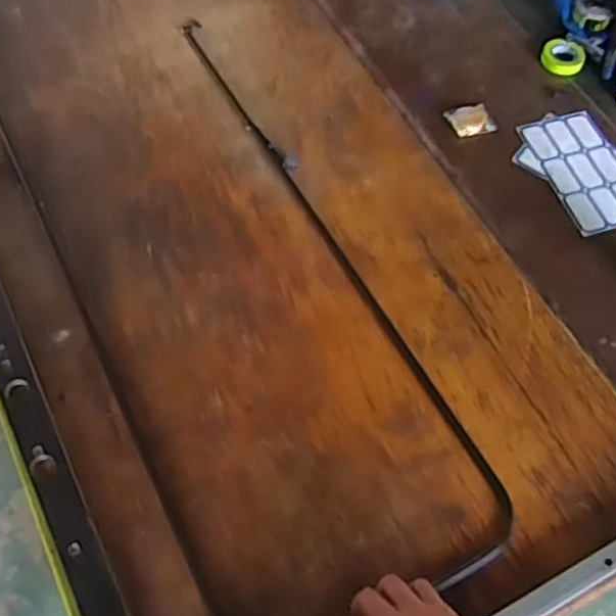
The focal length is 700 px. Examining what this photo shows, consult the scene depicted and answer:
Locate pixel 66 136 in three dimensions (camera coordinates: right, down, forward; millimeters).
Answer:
(-345, -245, 1029)

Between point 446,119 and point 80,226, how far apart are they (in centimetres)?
53.7

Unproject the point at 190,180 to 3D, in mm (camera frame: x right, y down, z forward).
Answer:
(-162, -175, 981)

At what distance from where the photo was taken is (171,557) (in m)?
0.726

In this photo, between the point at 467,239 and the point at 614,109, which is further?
the point at 614,109

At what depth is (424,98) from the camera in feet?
3.478

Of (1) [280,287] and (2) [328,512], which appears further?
(1) [280,287]

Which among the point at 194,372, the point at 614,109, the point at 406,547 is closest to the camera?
the point at 406,547

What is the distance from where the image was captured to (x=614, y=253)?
90.5cm

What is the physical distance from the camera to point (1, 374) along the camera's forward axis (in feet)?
2.712

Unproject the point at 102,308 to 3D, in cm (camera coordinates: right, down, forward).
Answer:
(-25.3, 0.0, 87.3)

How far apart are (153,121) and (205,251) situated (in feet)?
0.814

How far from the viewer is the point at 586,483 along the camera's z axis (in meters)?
0.751

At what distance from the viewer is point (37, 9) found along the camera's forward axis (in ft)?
3.819

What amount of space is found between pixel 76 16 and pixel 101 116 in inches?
8.76

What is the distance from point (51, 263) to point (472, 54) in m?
0.692

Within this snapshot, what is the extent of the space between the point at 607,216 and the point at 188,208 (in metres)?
0.567

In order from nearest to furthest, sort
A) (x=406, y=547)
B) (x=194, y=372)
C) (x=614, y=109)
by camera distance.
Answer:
(x=406, y=547) < (x=194, y=372) < (x=614, y=109)

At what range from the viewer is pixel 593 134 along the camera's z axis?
1016 mm

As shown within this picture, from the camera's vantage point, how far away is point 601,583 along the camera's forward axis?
27.02 inches

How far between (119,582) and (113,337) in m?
0.287

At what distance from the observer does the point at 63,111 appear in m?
1.053

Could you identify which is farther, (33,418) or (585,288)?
(585,288)
